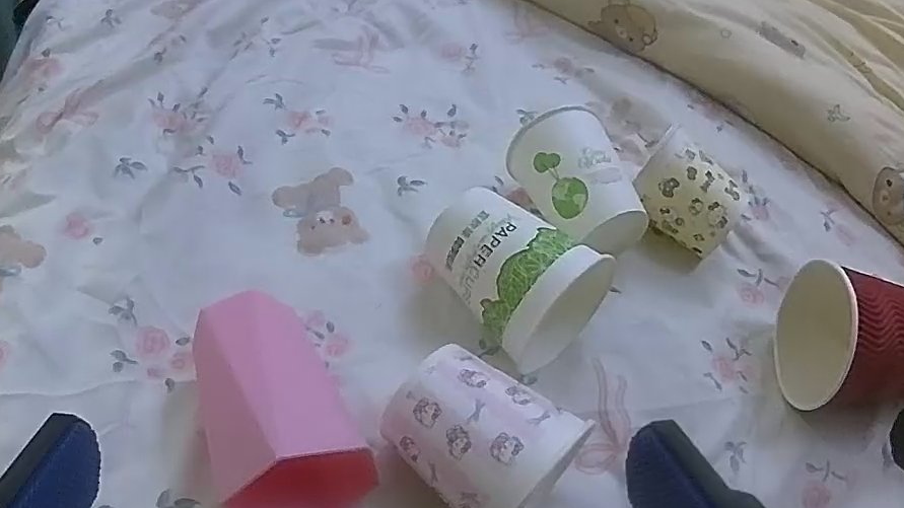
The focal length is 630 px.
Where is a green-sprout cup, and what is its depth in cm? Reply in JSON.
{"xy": [576, 176], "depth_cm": 34.8}
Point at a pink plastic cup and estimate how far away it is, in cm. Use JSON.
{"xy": [272, 410], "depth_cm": 22.8}
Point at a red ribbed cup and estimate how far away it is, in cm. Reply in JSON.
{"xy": [871, 333], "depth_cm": 24.6}
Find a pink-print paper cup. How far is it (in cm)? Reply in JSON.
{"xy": [483, 440], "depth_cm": 22.7}
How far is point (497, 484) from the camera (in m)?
0.218
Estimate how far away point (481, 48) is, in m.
0.523
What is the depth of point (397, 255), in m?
0.363
